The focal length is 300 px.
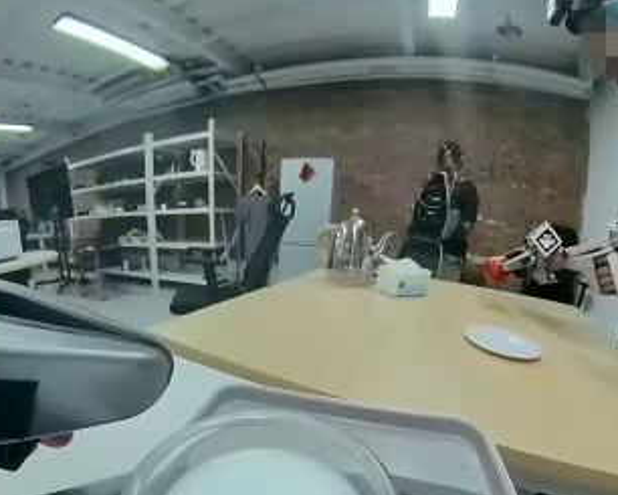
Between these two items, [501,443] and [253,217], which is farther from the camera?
[253,217]

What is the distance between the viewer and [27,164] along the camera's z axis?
5.398m

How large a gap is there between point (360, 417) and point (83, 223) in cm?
539.7

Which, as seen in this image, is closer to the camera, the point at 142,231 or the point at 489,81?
the point at 489,81

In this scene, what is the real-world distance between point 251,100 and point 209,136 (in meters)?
0.861

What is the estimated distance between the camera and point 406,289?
2.852 feet

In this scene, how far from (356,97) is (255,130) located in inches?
48.53

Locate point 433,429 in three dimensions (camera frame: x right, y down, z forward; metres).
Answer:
(0.124, 0.165, 0.249)

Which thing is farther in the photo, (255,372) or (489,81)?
(489,81)

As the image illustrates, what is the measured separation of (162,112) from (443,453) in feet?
16.348

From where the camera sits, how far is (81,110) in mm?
4197

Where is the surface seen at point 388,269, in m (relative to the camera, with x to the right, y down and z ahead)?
(0.234, 0.060, 0.901)

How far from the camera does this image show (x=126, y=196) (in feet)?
13.181

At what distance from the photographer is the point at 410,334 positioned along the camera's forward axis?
0.571 m

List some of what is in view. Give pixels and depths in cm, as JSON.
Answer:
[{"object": "small white plate", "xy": [505, 344], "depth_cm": 54.2}, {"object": "tan wooden tabletop", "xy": [471, 374], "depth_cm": 41.6}]

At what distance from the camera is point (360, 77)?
3214mm

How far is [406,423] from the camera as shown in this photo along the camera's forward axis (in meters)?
0.255

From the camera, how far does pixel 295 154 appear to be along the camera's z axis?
12.023 feet
